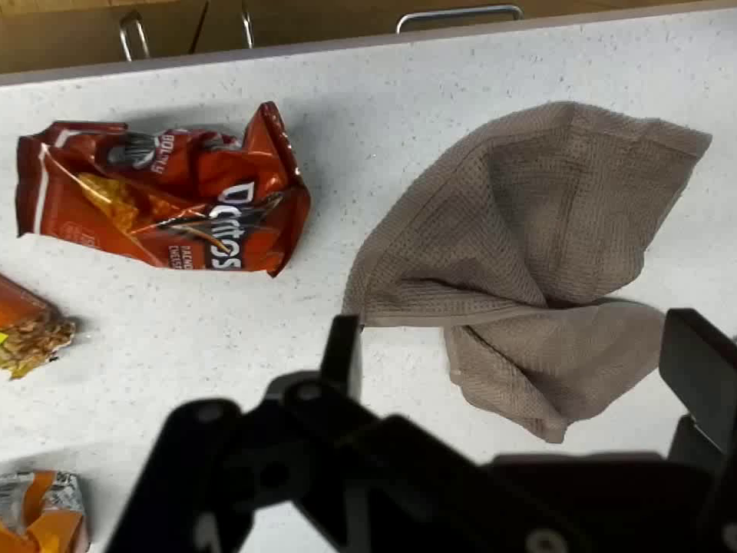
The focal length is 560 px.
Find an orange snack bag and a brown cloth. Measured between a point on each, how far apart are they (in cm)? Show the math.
Orange snack bag: at (181, 198), depth ≈ 28.3 cm
Brown cloth: at (512, 236), depth ≈ 38.0 cm
Offset in the image plane ≈ 18.5 cm
Depth offset = 38.0 − 28.3 = 9.7 cm
Distance = √(offset in the image plane² + depth offset²) = √(18.5² + 9.7²) = 20.9 cm
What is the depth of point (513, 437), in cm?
53.3
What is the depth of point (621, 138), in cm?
37.9
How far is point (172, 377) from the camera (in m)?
0.40
